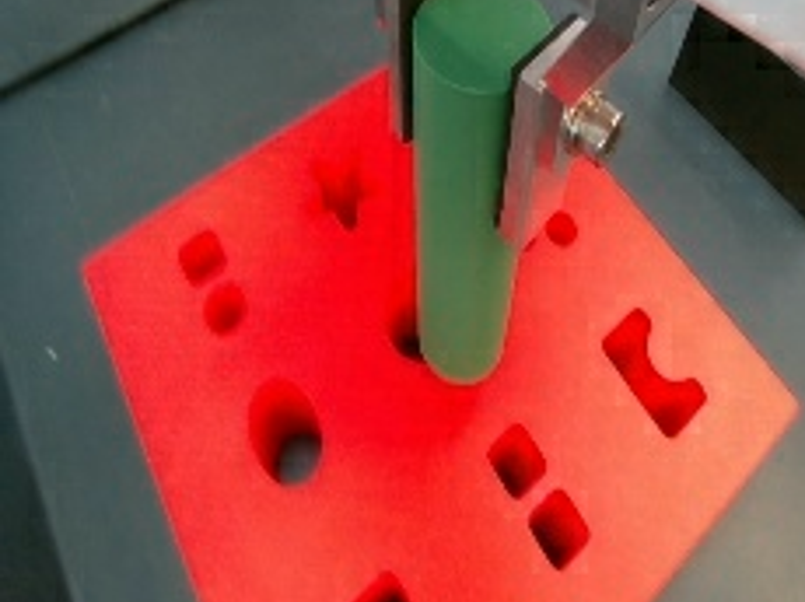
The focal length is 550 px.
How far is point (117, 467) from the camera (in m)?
0.259
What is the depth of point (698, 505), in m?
0.211
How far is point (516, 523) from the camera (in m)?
0.207
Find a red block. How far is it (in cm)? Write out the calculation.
Position in the image: (523, 519)
Edge pixels: (191, 573), (672, 253)
Size in pixels = √((672 - 191)² + (573 - 253)²) = 578 px
Physical size ≈ 22.5 cm
Depth = focal length × physical size / size in pixels = 550 × 22.5 / 578 = 21.4 cm
